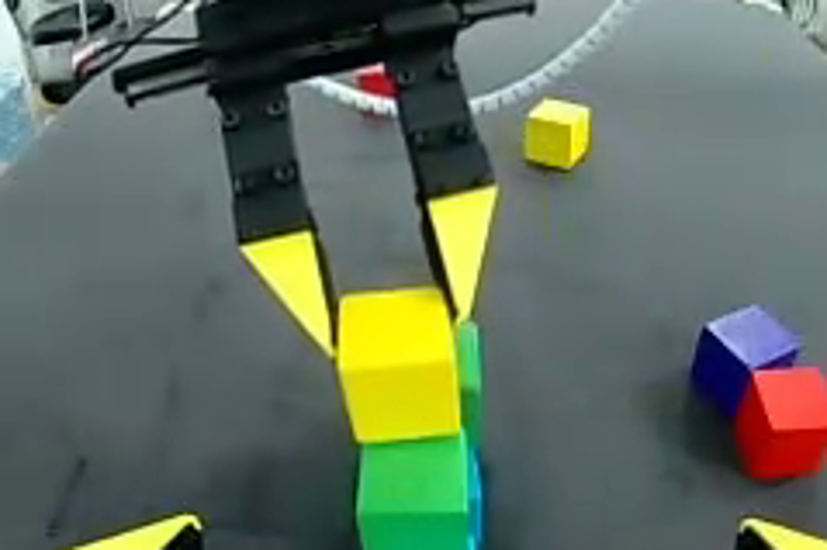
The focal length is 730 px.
How wide must the gripper open to fit around the yellow cube at pixel (399, 333)?
Answer: I'd say 1.1 inches.
I'd like the real length of the yellow cube at pixel (399, 333), please.
Answer: It's about 1.6 inches long.
Depth-wise, which is further back, the small green cube at pixel (413, 482) or the red cube at pixel (790, 413)?
Answer: The red cube sits farther back.
